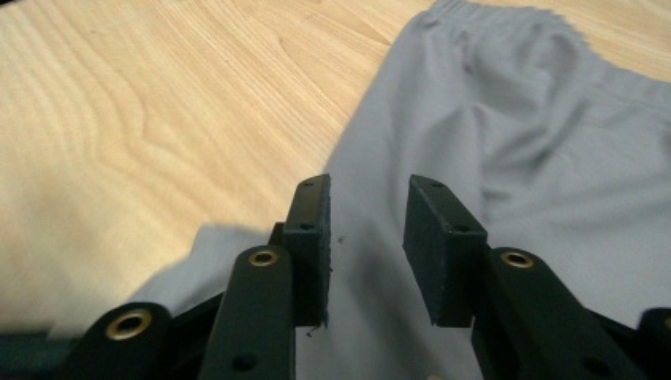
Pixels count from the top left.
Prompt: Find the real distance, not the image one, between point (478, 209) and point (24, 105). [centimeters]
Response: ~26.4 centimeters.

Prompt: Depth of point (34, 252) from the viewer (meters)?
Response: ~0.155 meters.

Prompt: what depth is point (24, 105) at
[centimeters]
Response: ~20.3 centimeters.

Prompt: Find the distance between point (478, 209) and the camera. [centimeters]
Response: ~16.5 centimeters.

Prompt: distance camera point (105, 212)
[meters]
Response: ~0.165 meters.

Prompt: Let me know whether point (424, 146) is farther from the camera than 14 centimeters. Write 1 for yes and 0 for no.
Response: 1

